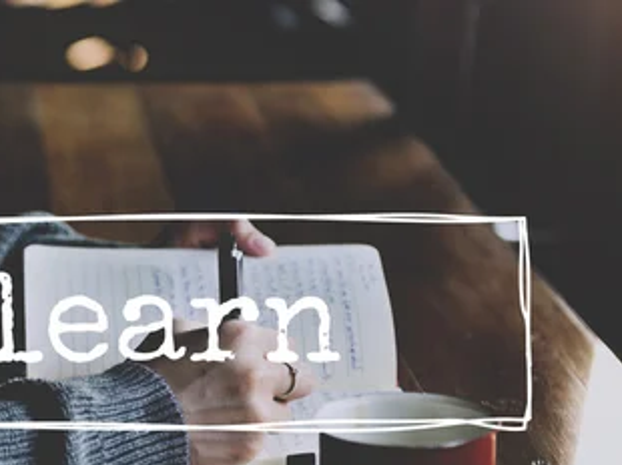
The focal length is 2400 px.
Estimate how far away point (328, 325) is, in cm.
162.7
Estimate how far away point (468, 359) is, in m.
1.70
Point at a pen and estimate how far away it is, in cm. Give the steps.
Position in the image: (229, 271)
Opposite edges: (227, 231), (231, 319)
Apparent size = √((231 − 227)² + (319 − 231)²) = 88 px
True size ≈ 6.0 cm
Distance = focal length × true size / apparent size = 2400 × 6.0 / 88 = 163.6 cm
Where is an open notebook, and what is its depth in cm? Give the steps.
Position in the image: (197, 281)
Opposite edges: (25, 289), (394, 349)
Apparent size = √((394 − 25)² + (349 − 289)²) = 374 px
True size ≈ 26.0 cm
Distance = focal length × true size / apparent size = 2400 × 26.0 / 374 = 166.8 cm
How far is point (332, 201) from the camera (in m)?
2.09
